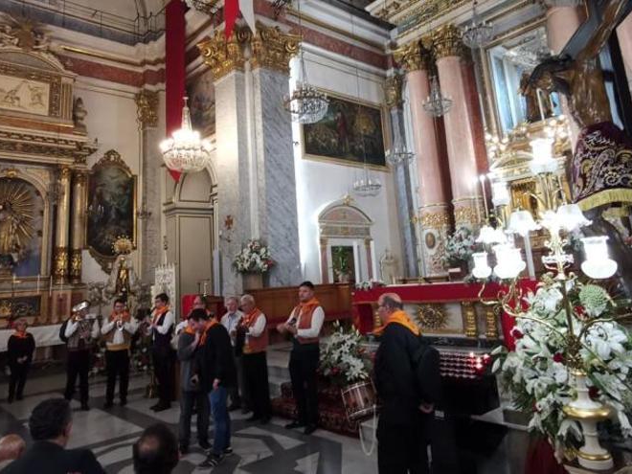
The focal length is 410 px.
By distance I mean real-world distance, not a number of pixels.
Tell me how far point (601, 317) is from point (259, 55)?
963cm

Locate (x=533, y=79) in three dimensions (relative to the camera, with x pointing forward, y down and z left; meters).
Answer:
(3.64, -1.38, -1.90)

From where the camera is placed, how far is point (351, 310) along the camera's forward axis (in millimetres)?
10115

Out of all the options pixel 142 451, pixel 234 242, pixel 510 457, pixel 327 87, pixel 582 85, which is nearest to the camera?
pixel 142 451

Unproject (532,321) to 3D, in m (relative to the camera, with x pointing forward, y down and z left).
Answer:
(2.39, 0.48, -1.24)

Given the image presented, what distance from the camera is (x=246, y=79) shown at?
33.1ft

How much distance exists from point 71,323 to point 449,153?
9.48 m

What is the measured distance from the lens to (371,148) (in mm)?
12783

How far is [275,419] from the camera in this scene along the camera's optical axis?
5263mm

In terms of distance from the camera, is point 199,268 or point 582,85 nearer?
point 582,85

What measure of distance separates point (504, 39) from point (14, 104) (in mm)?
12989

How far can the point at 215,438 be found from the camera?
13.0 ft

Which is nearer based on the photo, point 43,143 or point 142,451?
point 142,451

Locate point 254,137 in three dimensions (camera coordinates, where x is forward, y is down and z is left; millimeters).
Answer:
(9879, -2377, 1477)

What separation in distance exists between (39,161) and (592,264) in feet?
41.8

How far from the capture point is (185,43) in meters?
12.0

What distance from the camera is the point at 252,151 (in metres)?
9.84

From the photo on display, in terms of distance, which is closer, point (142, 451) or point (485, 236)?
point (142, 451)

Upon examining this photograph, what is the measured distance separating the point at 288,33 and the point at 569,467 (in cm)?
1081

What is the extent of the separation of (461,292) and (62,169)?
1086cm

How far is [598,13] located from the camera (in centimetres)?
348

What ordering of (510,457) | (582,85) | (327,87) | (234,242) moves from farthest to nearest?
(327,87)
(234,242)
(582,85)
(510,457)

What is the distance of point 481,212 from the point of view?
34.7ft
